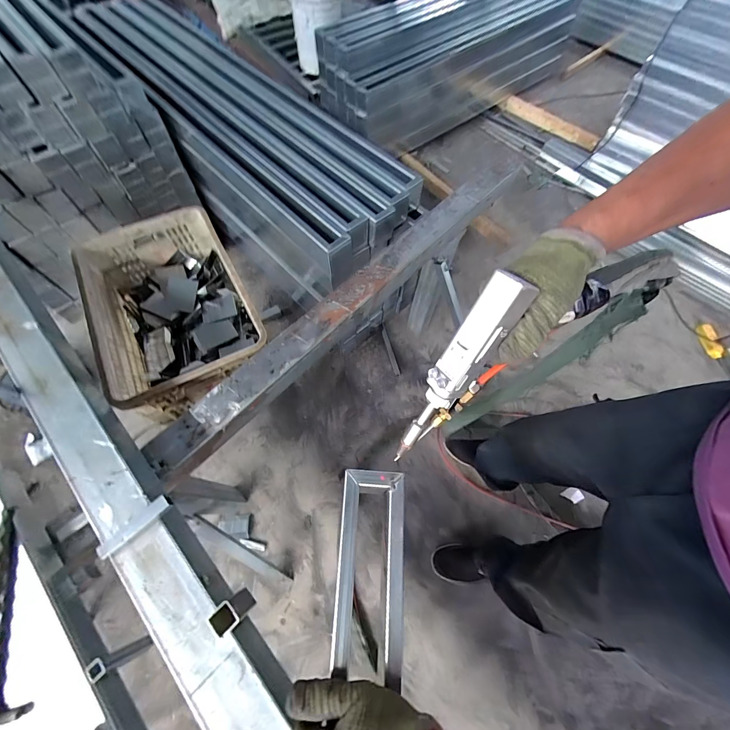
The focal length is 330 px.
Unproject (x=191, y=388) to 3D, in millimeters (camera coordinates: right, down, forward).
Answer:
(-411, 55, 779)

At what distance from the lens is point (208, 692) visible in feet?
1.34

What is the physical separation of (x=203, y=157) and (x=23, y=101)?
43.5cm

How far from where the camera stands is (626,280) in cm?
38.5

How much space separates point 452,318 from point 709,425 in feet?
3.79

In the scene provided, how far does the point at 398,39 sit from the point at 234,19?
955 mm

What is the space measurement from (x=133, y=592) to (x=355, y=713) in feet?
1.14

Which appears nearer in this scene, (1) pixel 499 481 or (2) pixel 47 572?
(2) pixel 47 572

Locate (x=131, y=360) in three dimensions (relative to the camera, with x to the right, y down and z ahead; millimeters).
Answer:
(-593, -11, 834)

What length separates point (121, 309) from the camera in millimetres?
904

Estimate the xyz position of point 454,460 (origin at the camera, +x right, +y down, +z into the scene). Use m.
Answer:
(0.338, 0.359, 1.235)

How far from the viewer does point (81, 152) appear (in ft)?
3.29

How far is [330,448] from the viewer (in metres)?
1.27

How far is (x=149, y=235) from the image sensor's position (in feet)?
2.95

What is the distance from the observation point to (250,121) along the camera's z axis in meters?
1.08

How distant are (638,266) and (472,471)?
98.0cm

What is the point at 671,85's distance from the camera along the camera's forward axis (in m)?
1.53

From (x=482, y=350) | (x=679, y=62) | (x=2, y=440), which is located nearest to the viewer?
(x=482, y=350)

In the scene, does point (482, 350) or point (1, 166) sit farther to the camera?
point (1, 166)

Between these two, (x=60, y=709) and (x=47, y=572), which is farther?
(x=47, y=572)

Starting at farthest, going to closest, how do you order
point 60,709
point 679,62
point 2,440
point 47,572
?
point 679,62 > point 2,440 > point 47,572 > point 60,709

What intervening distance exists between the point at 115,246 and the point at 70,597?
80.6cm

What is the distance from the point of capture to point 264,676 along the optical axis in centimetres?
41.5
